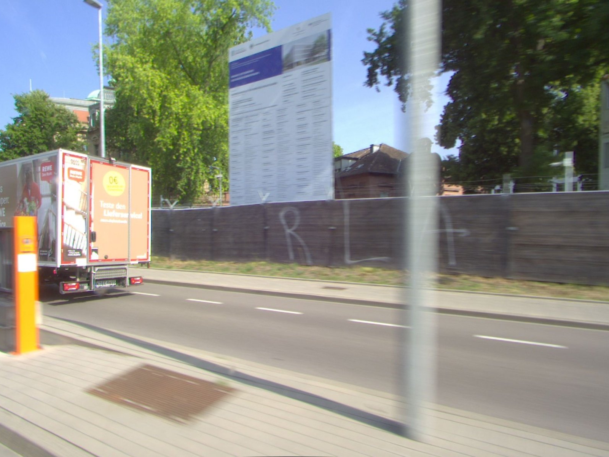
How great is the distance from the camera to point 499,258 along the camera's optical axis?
971 centimetres

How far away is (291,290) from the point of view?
9.24m

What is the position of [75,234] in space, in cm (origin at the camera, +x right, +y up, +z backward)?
(-436, -11, -691)

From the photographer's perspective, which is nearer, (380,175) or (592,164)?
(592,164)

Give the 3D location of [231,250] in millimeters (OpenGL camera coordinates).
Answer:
(-2727, -777, -13916)

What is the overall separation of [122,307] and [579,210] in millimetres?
10237

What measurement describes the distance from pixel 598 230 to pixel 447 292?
3.65 m

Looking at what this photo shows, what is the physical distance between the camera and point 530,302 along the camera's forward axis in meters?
7.74

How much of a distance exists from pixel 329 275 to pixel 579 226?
20.1 feet

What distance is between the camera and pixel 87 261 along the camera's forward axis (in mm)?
7128

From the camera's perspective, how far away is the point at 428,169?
7.92 feet

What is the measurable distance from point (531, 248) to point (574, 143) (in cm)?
2083

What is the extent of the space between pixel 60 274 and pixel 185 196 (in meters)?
23.9

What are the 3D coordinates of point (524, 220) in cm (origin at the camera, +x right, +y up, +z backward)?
(539, 18, -944)

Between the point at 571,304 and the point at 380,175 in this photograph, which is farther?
the point at 380,175

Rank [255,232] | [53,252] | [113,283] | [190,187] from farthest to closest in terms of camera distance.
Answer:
[190,187]
[255,232]
[113,283]
[53,252]

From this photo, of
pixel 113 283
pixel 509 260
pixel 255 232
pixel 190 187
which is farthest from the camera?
pixel 190 187

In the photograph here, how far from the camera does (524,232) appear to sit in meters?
9.42

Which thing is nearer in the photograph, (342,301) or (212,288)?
(342,301)

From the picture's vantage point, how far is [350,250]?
11613 mm

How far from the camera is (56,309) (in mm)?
6826

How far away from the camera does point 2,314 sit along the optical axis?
475 cm

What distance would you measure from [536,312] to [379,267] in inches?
186
